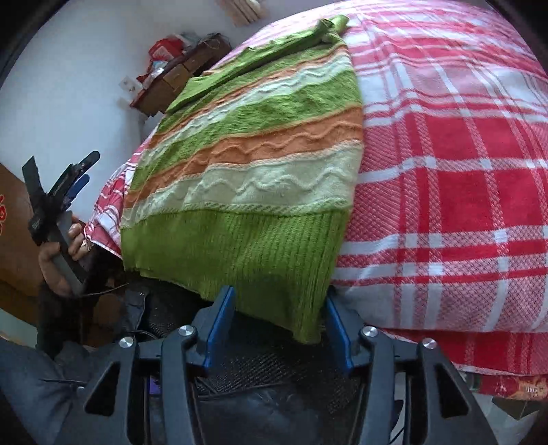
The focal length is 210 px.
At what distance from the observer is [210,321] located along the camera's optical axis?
0.085 meters

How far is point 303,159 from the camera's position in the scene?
131 mm

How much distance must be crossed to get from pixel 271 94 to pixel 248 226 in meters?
0.141

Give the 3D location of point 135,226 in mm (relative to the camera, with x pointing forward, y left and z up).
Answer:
(288, 228, 15)

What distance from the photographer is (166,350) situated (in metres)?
0.063

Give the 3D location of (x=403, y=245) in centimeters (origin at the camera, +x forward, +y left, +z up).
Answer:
(9.0, -6.3, -0.5)

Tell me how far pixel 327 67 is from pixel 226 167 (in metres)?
0.142

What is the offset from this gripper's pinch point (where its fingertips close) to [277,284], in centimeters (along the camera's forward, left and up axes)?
(-0.7, 0.0, 0.7)

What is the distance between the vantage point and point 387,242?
3.77 inches

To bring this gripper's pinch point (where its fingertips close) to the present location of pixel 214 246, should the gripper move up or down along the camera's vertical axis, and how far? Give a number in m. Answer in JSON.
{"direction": "up", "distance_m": 0.027}

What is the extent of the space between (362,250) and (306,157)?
0.226 ft

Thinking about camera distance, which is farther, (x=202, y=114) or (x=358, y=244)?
(x=202, y=114)

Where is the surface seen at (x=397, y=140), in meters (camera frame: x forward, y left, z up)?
(0.100, -0.072, 0.056)

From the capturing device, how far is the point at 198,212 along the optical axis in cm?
18.1

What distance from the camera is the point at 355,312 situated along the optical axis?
8.9cm

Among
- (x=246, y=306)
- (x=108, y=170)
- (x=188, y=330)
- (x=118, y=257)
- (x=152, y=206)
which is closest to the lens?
(x=188, y=330)

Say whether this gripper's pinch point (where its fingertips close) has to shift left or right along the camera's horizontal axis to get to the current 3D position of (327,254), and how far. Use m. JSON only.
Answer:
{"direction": "right", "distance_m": 0.026}

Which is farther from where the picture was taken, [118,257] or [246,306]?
[118,257]

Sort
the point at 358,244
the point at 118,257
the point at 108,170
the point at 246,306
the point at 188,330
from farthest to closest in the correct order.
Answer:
the point at 108,170 → the point at 118,257 → the point at 246,306 → the point at 358,244 → the point at 188,330

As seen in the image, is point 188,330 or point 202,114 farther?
point 202,114

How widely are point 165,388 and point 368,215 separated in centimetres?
11.8

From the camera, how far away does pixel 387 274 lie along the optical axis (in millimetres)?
92

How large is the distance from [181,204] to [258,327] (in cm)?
14.3

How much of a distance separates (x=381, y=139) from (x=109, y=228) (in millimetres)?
490

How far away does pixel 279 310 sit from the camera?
0.128m

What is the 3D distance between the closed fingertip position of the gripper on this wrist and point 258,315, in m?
0.025

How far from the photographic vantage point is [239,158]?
0.165m
